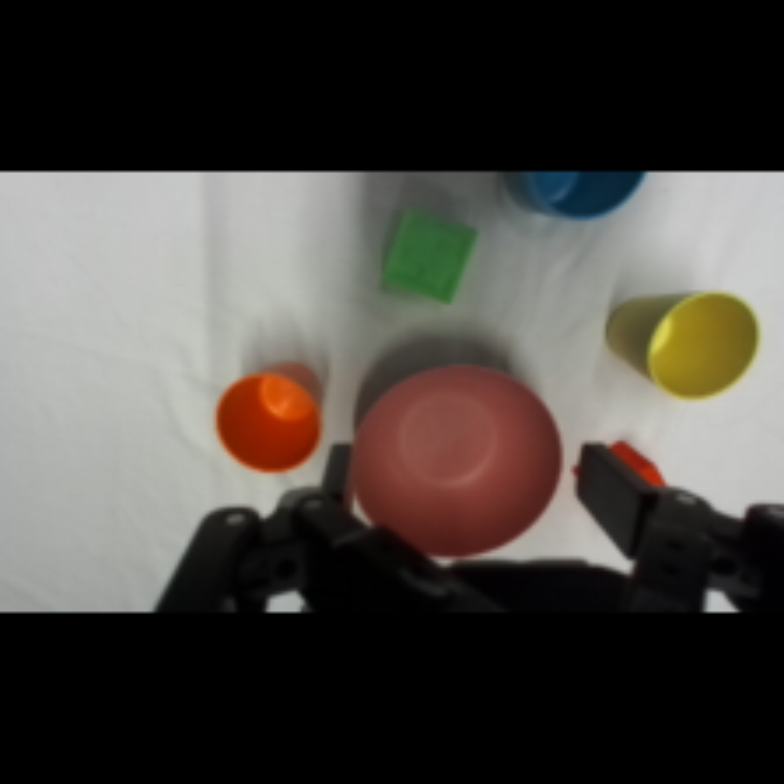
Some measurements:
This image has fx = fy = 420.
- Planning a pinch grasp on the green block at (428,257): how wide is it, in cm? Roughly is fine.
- Probably around 6 centimeters.
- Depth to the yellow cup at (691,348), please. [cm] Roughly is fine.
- Close to 35 centimeters.
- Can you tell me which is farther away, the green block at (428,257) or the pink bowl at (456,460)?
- The farther one is the pink bowl.
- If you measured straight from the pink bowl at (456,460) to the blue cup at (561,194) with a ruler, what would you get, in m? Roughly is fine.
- They're about 0.25 meters apart.
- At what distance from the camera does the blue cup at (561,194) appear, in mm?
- Approximately 344 millimeters.
